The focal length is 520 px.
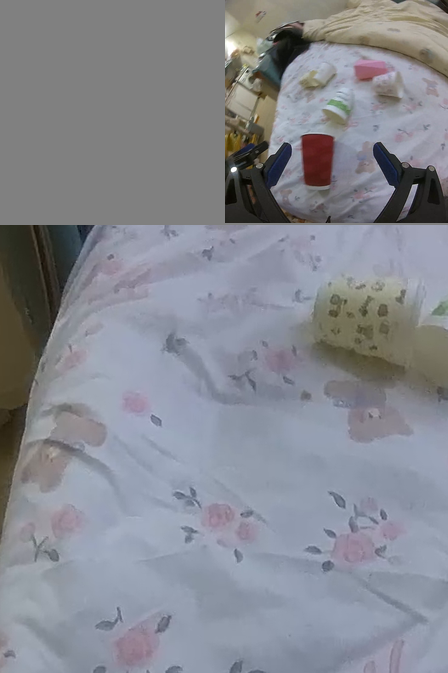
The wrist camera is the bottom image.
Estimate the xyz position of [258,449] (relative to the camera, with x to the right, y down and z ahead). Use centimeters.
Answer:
(2.1, 0.0, 32.0)

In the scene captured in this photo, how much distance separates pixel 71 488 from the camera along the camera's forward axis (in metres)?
0.289

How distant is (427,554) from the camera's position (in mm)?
264

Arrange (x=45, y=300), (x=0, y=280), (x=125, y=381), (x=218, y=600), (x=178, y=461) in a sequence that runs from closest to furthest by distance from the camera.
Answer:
(x=218, y=600) → (x=178, y=461) → (x=125, y=381) → (x=45, y=300) → (x=0, y=280)

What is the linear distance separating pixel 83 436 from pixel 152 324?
4.59 inches

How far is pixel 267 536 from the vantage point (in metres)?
0.278

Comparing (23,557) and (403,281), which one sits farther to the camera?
(403,281)

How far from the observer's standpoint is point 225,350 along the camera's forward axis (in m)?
0.376

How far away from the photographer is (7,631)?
0.235 metres

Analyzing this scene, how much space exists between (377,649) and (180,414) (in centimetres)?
19.0

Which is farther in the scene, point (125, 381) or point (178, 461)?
point (125, 381)

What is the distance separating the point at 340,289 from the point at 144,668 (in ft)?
0.881

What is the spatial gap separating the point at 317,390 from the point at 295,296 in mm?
112

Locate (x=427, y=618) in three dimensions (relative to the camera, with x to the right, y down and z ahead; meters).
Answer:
(0.103, 0.084, 0.240)

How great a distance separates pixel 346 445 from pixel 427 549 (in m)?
0.084

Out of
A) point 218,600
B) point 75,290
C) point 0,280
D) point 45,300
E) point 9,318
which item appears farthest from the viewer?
point 9,318

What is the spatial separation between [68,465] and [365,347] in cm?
20.9

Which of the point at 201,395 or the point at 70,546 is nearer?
the point at 70,546

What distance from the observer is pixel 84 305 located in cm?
40.8

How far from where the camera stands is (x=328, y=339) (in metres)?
0.363

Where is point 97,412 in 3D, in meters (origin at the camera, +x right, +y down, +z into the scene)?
(-0.080, -0.025, 0.326)

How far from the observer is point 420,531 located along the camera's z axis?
0.274m

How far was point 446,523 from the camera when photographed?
27.7 centimetres
